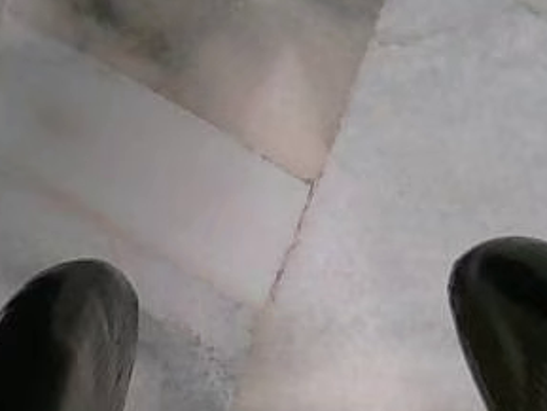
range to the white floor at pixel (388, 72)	670 millimeters
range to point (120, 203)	650 millimeters
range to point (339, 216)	655 millimeters
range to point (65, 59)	662 millimeters
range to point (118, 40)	666 millimeters
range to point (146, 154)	656 millimeters
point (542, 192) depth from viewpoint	664 millimeters
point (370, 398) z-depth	639 millimeters
